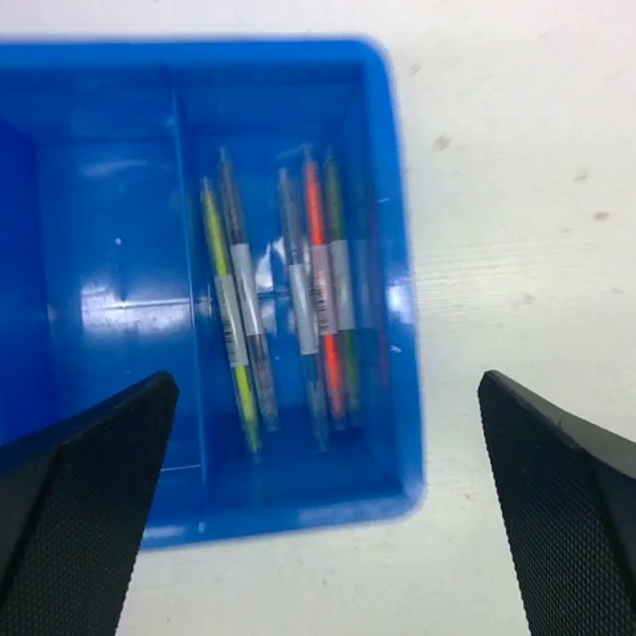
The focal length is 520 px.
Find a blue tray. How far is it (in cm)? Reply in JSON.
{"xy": [90, 265], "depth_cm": 27.0}
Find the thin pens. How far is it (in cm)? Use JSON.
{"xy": [309, 312], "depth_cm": 27.9}
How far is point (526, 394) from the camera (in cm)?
12.4
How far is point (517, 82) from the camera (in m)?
0.31
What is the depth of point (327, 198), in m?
0.28
